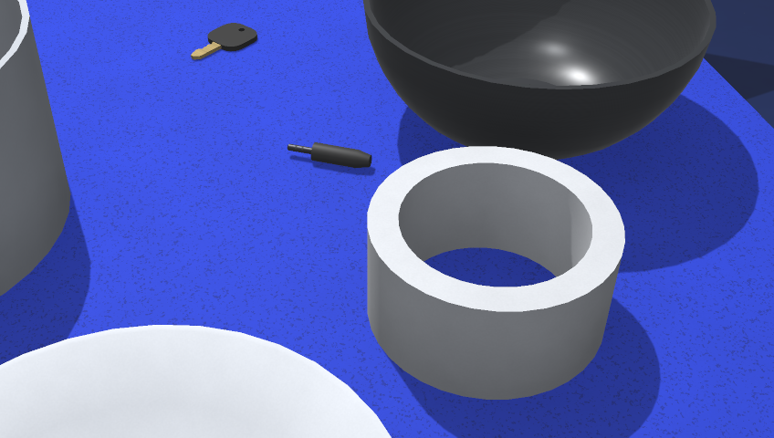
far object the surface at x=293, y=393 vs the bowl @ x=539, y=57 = the bowl @ x=539, y=57
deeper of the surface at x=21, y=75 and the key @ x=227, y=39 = the key @ x=227, y=39
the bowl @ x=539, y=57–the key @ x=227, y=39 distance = 19 centimeters
